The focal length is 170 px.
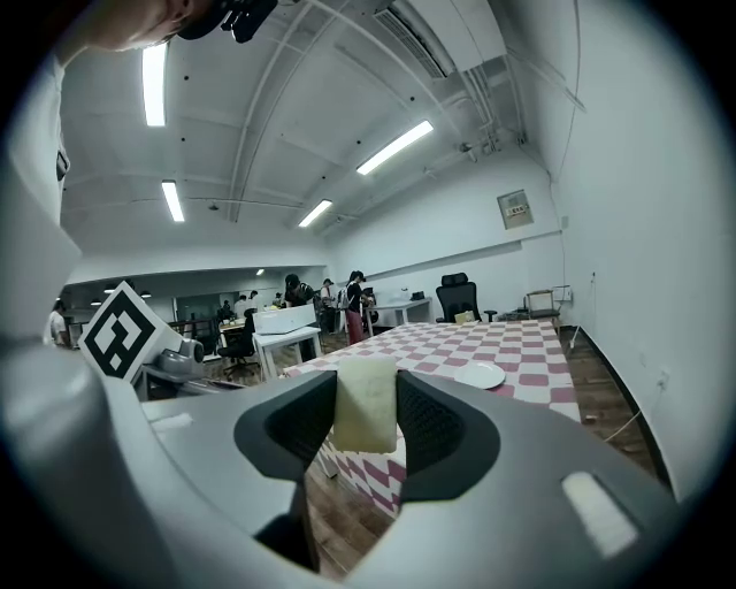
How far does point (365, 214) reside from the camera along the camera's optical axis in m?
4.290

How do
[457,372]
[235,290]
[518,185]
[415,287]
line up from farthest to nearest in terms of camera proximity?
[235,290] > [415,287] > [518,185] > [457,372]

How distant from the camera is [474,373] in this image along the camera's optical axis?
0.468 meters

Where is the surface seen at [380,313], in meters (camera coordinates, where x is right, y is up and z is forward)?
(0.286, -0.630, 4.460)

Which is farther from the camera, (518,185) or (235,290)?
(235,290)

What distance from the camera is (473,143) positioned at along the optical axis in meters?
2.022

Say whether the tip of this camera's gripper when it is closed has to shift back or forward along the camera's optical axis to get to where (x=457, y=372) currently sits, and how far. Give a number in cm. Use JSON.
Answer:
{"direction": "forward", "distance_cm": 38.9}

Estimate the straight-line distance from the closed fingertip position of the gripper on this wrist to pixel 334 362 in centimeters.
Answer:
74.7

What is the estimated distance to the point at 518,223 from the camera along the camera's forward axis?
6.860ft

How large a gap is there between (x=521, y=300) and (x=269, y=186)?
5018mm

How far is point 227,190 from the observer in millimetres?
2705

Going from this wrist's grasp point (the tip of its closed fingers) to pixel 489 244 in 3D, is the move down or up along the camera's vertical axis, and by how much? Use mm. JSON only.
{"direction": "up", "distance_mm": 778}

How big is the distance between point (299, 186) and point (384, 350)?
3762mm

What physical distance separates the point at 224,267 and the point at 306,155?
10.531 ft

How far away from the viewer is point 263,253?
4213mm

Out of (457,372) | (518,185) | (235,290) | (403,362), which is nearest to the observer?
(457,372)

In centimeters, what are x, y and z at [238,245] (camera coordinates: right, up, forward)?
(-331.6, 110.7, 377.0)

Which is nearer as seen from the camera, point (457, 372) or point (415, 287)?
point (457, 372)

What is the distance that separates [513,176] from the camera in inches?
77.75

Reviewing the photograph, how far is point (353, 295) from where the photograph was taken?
2839 mm

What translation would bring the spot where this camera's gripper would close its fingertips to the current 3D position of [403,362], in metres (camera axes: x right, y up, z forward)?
(0.145, -0.247, 0.564)

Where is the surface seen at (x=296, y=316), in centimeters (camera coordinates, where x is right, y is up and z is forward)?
(-82.2, -31.4, 187.0)

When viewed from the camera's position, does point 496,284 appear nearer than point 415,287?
Yes

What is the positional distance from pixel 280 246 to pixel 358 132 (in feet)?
11.685

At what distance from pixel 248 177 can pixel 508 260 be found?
15.016 ft

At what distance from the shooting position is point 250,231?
3.963 metres

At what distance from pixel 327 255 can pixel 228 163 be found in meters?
3.753
